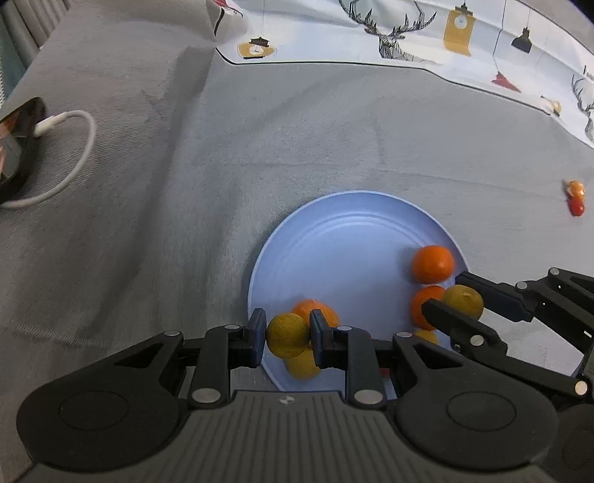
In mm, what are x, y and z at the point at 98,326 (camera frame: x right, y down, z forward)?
(-126, 51, 145)

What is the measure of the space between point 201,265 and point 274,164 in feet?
0.404

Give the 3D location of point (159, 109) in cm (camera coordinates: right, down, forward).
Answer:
(-11.1, -11.8, 19.4)

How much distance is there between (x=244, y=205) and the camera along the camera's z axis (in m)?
0.250

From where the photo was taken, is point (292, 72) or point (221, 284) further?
point (292, 72)

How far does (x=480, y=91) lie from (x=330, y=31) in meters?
0.280

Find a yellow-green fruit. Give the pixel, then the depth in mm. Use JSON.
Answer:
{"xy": [287, 335], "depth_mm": 127}

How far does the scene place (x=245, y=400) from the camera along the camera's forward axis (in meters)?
0.058

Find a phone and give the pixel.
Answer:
(18, 145)

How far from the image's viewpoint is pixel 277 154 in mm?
275

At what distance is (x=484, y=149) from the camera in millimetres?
288

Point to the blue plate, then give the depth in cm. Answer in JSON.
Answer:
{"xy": [352, 223], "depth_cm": 23.8}

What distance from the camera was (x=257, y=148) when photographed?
27.8 cm

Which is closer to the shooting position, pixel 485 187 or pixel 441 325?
pixel 441 325

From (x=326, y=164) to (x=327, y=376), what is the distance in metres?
0.200

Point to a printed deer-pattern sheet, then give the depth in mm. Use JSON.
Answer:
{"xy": [409, 33], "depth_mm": 362}

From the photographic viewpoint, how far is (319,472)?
0.037 meters

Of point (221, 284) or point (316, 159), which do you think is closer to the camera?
point (221, 284)

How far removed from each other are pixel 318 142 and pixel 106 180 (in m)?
0.213

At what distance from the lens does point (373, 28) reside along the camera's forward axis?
0.365 meters

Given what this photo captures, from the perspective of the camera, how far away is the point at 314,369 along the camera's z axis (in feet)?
0.613
